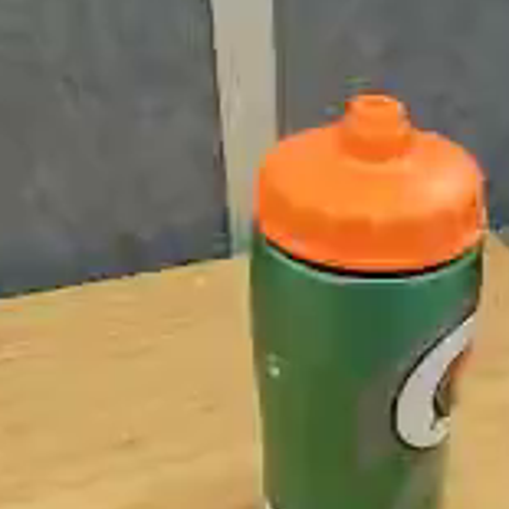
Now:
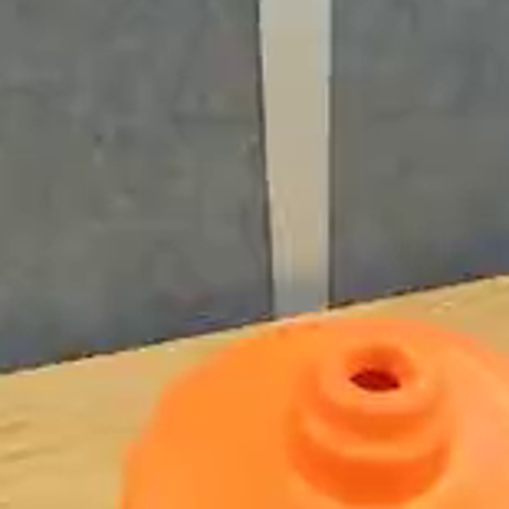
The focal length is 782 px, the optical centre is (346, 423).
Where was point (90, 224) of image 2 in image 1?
[62, 164]
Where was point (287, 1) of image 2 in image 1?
out of view
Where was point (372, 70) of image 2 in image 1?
[311, 26]
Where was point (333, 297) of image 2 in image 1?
hidden
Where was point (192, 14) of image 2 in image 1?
out of view
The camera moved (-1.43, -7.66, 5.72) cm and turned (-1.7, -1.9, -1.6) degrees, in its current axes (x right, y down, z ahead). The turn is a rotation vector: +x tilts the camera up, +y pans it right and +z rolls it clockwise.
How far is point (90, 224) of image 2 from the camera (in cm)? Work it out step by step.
In image 1: (62, 164)
Lens distortion: small
With the camera's turn undone = (62, 164) rotated by (1.7, 1.9, 1.6) degrees = (96, 134)
Parallax in y = 134 - 224 = -90 px
Pixels from centre = 134 - 423 = -289 px
Depth = (focal length * move down - pixels from centre * move ahead) / parallax = (782 * (-7.66) - (-289) * 5.72) / (-90) = (-5990.12 - (-1653.08)) / (-90) = -4337.04 / (-90) = 48.2 cm
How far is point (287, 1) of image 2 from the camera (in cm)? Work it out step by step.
In image 1: out of view, so can't triangulate
Depth by eye ~ 43.5 cm
